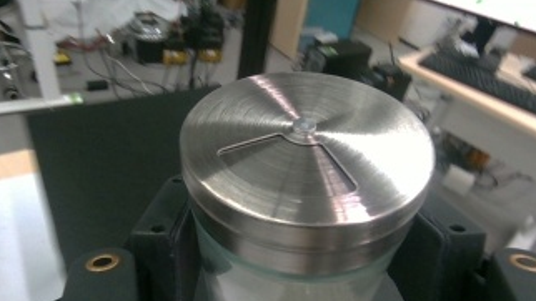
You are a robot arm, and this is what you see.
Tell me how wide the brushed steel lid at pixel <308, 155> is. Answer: 0.049 m.
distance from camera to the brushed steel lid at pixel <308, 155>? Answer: 0.076 m.
